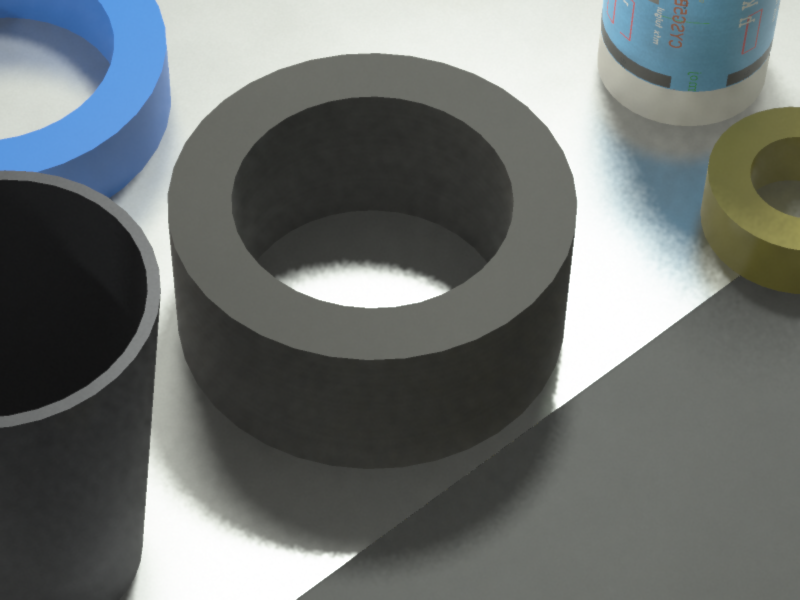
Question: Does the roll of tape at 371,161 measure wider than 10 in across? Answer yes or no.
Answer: No.

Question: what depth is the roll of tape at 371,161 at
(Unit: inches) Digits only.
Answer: 26.9

